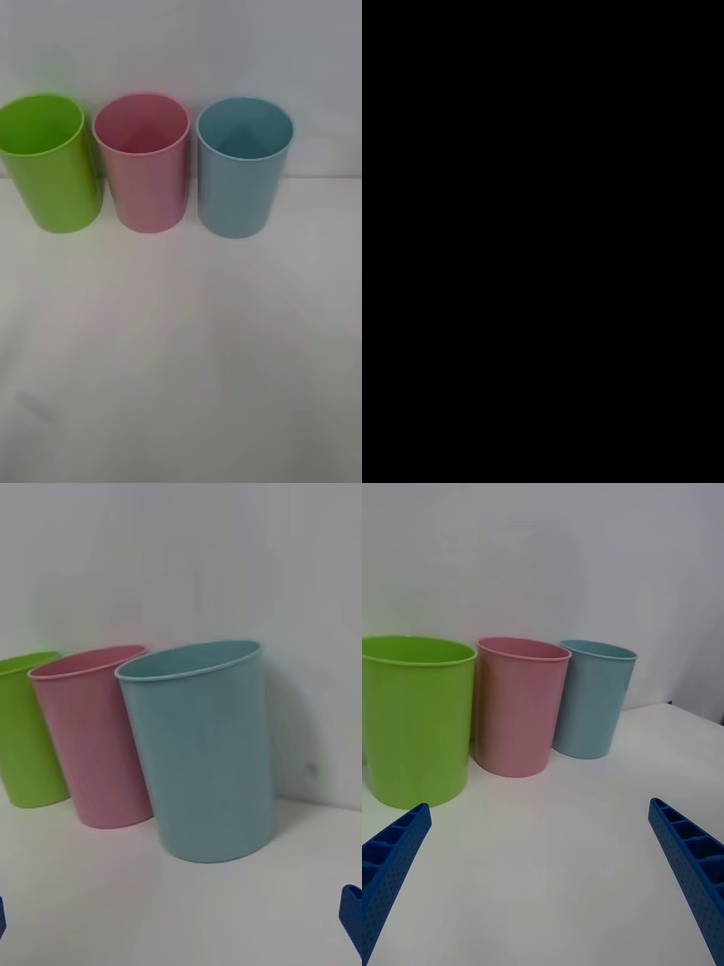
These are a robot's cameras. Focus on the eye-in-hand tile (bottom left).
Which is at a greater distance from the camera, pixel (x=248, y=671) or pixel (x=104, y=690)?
pixel (x=104, y=690)
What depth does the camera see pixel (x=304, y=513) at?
486 mm
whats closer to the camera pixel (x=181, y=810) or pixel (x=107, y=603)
pixel (x=181, y=810)
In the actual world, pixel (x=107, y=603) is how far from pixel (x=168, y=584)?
113 mm
